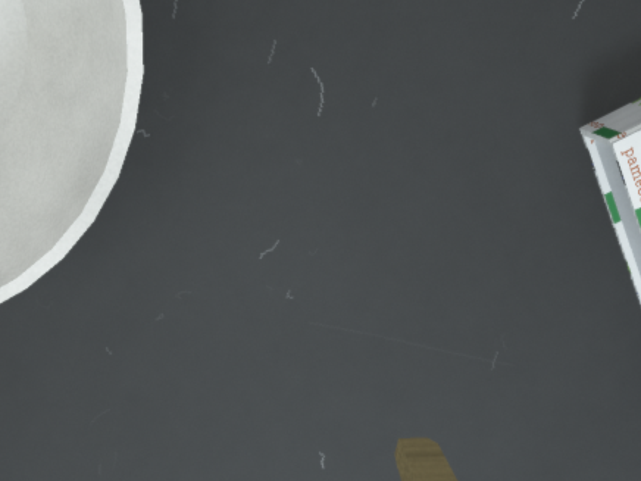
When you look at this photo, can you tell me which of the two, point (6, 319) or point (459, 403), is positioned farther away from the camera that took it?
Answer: point (459, 403)
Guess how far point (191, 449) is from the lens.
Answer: 21.5 centimetres
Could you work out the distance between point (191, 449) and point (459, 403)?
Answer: 8.2 centimetres
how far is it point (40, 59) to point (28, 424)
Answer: 10.8 centimetres
